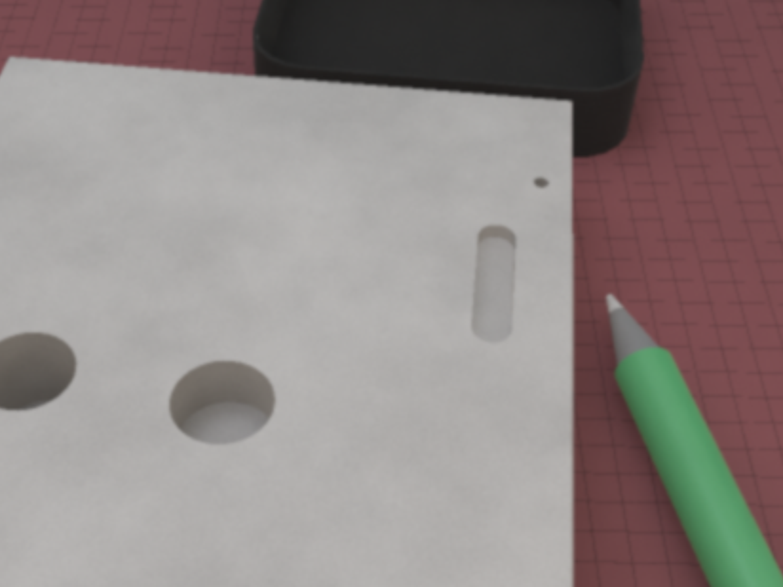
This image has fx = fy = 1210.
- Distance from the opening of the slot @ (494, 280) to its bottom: 0.5 cm
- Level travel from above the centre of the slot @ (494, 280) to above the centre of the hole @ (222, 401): 8.5 cm
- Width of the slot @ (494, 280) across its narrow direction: 1.1 cm
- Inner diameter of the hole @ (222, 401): 2.7 cm
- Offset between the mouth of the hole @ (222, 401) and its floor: 1.8 cm
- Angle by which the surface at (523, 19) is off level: 0°
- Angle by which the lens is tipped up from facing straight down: 43°
